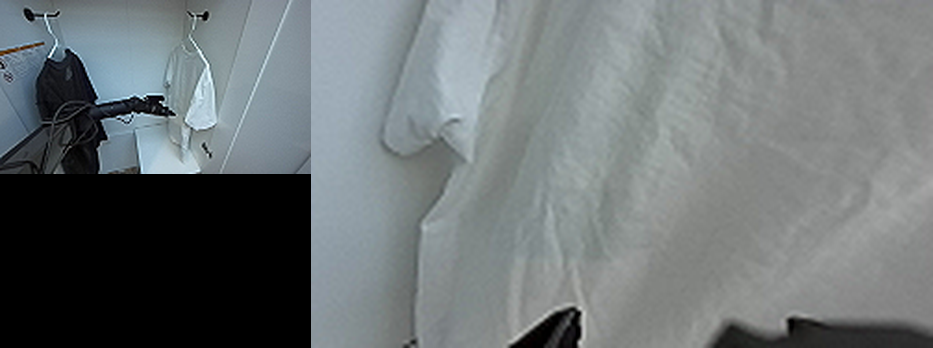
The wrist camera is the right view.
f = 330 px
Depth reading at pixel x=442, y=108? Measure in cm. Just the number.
23.1

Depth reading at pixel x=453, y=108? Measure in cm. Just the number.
23.2

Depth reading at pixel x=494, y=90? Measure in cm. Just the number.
25.8

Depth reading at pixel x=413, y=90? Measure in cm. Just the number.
24.2

